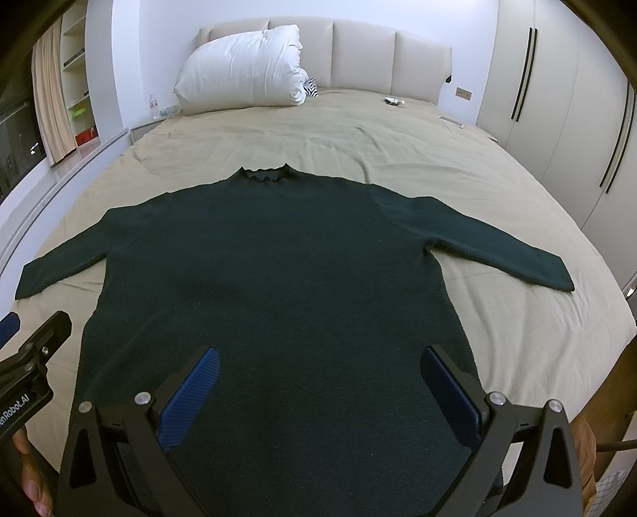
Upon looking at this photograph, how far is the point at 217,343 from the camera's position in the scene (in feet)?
0.635

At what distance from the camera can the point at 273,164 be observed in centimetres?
44.8

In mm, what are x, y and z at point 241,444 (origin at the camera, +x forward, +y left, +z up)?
(144, 57, -127)

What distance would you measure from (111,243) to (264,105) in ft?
3.018

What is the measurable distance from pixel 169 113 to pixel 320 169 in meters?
1.555

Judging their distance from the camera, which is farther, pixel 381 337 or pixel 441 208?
pixel 441 208

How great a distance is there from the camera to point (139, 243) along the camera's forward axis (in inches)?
10.65

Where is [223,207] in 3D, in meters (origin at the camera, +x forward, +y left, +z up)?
(0.327, 0.138, 0.098)

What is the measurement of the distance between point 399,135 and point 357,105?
474 millimetres

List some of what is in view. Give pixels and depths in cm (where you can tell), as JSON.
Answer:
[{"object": "white pillow", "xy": [243, 68]}, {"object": "beige bed sheet", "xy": [358, 131], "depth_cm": 62.8}, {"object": "padded headboard", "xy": [358, 52]}, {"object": "dark green long-sleeved sweater", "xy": [271, 259], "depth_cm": 26.6}]

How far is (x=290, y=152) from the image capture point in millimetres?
490

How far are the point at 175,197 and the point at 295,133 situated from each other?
0.400m

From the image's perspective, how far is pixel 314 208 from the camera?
0.329m

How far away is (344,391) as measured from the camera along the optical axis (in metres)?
0.180

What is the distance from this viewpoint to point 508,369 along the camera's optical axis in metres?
0.189

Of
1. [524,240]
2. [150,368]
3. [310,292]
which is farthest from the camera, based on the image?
[524,240]

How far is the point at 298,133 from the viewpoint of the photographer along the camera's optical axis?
1.912ft

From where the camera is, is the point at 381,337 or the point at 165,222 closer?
the point at 381,337
